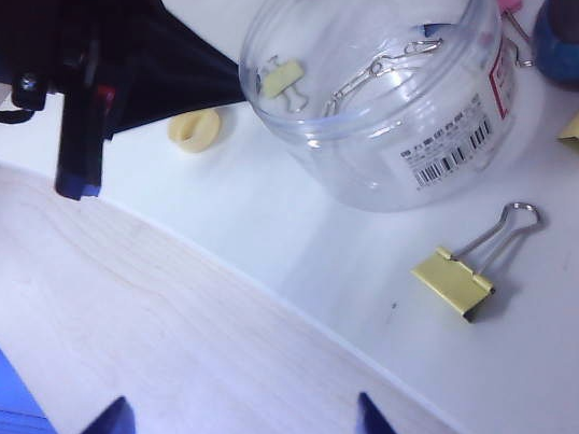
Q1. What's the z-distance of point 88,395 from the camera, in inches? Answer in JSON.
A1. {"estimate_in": 13.4}

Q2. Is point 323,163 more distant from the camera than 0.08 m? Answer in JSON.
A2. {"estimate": true}

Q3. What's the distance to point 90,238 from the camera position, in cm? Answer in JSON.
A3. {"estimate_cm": 41.9}

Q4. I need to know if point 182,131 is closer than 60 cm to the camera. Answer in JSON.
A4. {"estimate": true}

